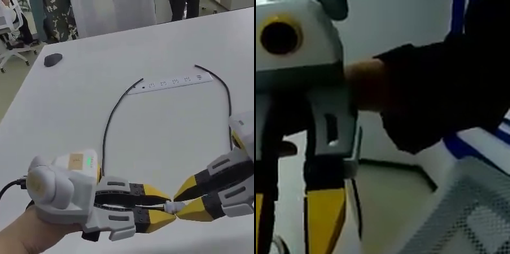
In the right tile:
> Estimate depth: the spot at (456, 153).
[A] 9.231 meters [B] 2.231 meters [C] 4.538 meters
[B]
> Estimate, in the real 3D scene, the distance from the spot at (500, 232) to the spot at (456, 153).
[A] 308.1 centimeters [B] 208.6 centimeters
[B]
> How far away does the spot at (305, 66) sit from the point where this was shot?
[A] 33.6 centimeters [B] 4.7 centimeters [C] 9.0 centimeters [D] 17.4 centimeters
[D]
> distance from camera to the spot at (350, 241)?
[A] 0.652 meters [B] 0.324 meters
[B]
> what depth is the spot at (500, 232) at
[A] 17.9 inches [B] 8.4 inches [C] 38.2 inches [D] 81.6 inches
[B]
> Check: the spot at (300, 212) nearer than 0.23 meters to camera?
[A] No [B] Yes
[A]
